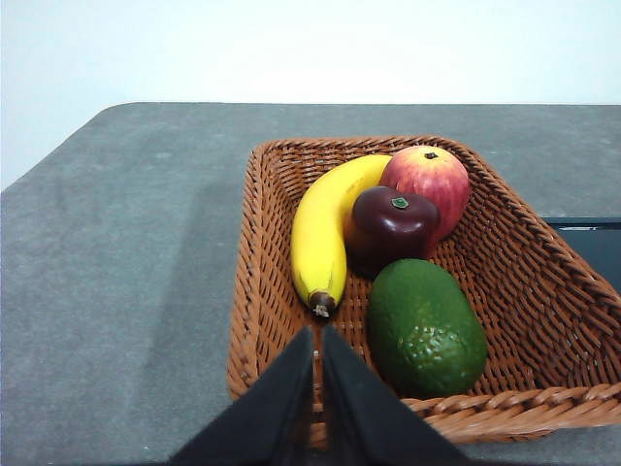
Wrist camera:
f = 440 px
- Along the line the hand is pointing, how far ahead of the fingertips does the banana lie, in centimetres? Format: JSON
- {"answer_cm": 16.4}
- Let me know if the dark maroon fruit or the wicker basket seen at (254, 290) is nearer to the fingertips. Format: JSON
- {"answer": "wicker basket"}
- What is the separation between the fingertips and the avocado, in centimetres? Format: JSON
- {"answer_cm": 10.6}
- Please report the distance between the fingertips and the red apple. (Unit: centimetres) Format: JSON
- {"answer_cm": 22.0}
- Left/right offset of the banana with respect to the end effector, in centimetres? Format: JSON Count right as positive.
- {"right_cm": 0.4}
